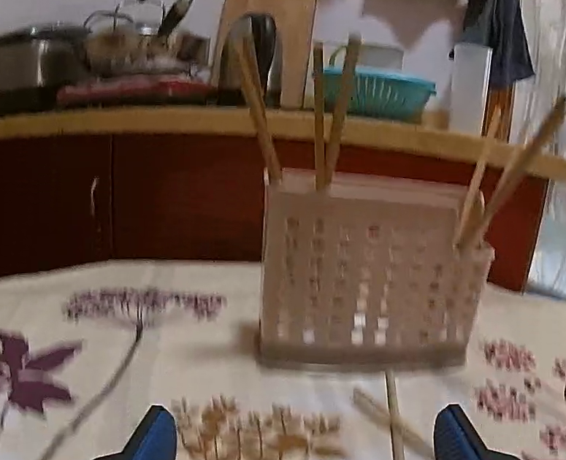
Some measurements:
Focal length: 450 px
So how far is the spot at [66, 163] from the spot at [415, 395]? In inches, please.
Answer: Roughly 27.7 in.
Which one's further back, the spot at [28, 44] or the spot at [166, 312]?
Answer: The spot at [28, 44].
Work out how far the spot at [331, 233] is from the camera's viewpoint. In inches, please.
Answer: Roughly 12.0 in.
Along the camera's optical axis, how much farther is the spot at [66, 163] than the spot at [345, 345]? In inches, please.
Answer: Roughly 16.4 in.
